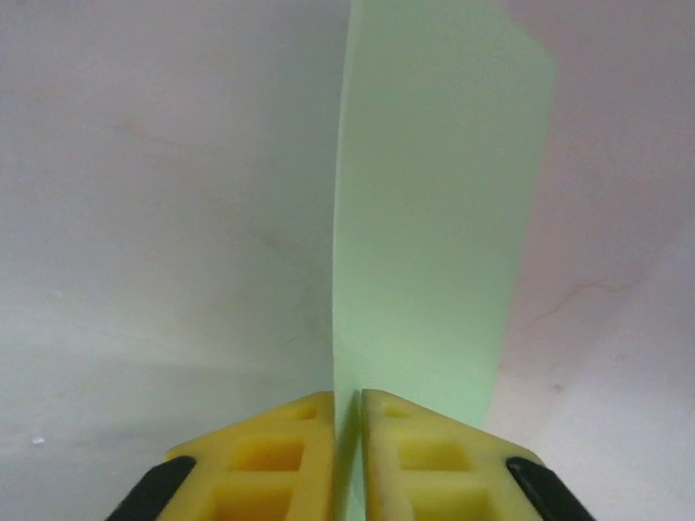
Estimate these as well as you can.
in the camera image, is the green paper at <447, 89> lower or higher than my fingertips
In the camera image, the green paper at <447, 89> appears higher than the fingertips.
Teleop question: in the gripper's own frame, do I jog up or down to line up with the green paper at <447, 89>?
It's up in the gripper's frame.
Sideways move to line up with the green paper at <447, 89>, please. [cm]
Should be 3.0 cm right.
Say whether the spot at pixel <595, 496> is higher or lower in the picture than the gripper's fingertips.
In the picture, the spot at pixel <595, 496> appears lower than the gripper's fingertips.
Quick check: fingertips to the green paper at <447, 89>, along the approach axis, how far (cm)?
7.5 cm along the approach axis.
